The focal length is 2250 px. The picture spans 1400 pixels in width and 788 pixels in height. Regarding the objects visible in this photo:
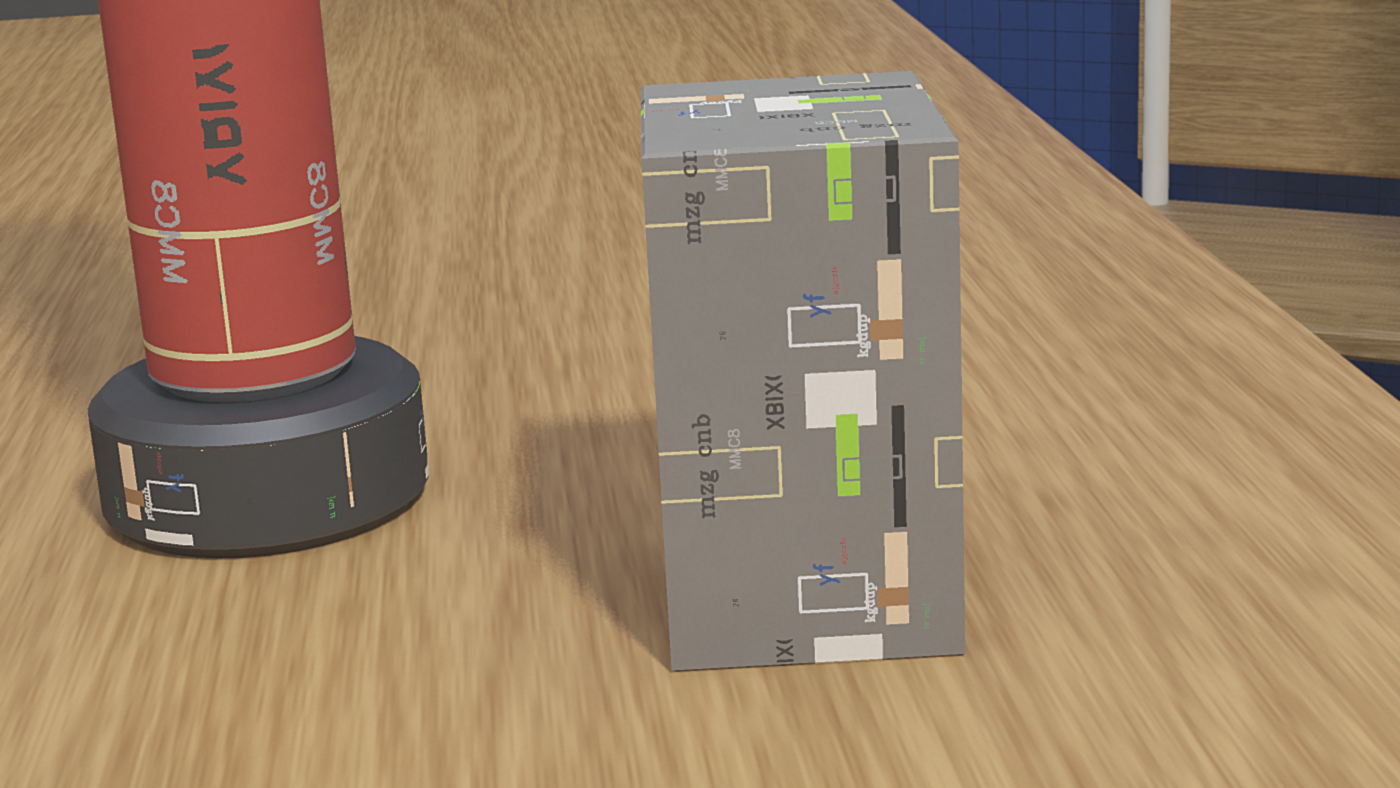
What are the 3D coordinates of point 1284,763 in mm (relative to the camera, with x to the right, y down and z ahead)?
(112, 71, 431)

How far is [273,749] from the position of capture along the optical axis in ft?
1.503

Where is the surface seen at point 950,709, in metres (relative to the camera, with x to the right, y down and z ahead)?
(0.051, 0.065, 0.460)

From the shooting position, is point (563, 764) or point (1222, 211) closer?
point (563, 764)

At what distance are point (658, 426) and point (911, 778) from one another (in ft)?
0.292

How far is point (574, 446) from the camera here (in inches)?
24.50

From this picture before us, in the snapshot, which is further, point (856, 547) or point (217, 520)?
point (217, 520)

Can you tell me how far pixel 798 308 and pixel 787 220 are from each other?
0.019 meters

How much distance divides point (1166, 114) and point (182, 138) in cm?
203.7

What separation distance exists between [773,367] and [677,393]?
0.067 ft

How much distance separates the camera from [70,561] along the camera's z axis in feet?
1.839

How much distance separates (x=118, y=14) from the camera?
534 mm

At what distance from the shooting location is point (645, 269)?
79.4 centimetres

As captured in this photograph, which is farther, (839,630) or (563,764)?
(839,630)

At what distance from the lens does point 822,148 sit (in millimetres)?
447

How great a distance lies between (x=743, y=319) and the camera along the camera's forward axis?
1.501ft

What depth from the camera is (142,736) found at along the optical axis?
0.467 m
